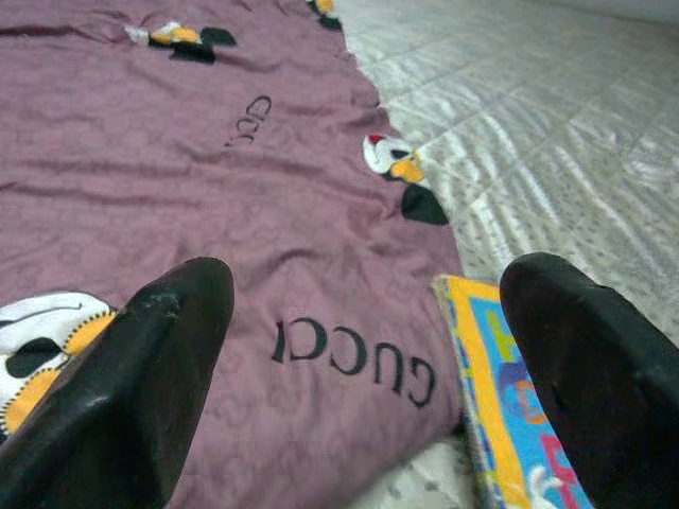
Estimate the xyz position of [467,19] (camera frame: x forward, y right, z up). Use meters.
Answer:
(0.979, 0.290, 0.535)

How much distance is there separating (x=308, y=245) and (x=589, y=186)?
42.1 centimetres

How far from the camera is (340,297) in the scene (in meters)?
0.227

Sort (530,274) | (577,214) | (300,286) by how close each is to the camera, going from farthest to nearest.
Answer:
(577,214), (300,286), (530,274)

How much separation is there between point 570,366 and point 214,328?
6.8 centimetres

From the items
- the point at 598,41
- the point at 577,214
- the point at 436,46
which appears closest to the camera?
the point at 577,214

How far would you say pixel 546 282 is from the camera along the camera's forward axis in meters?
0.085

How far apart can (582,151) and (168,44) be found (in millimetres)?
559

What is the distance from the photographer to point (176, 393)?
0.069 meters

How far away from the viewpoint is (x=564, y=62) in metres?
0.874

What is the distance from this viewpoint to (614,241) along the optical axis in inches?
17.31

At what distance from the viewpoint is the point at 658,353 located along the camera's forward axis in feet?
0.201

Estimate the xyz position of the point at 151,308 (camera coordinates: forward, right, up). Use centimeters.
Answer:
(6.9, -3.0, -0.9)

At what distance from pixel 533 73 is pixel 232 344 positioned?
2.610 ft

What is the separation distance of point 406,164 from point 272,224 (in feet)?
0.708

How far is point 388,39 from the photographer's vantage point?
77.1 centimetres

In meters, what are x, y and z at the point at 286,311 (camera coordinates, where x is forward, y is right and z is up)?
(0.216, -0.027, -0.029)

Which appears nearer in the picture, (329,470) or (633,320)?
(633,320)

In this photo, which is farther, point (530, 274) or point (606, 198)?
point (606, 198)

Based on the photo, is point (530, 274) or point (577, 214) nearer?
point (530, 274)

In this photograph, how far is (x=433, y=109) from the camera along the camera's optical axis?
1.934ft

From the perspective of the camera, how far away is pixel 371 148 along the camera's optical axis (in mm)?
435

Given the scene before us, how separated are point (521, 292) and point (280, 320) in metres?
0.139
